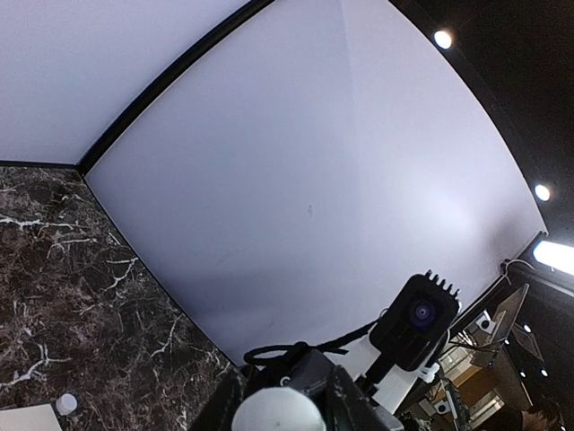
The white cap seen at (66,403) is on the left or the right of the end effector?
Left
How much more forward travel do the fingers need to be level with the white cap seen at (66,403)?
89 millimetres
